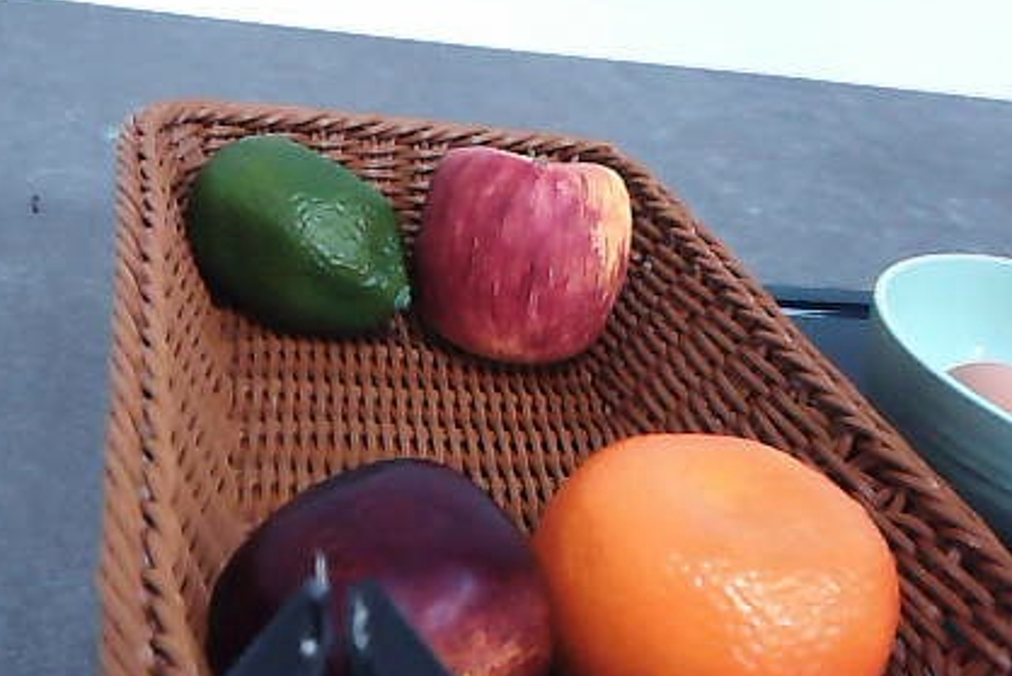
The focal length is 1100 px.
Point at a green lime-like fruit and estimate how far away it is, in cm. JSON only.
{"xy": [294, 233], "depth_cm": 34.8}
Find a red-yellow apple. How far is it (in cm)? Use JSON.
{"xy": [521, 253], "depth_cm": 34.0}
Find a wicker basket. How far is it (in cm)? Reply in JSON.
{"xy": [269, 403], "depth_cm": 33.9}
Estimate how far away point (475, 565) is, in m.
0.21
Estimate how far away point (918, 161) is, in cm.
68.3
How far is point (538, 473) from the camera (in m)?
0.33
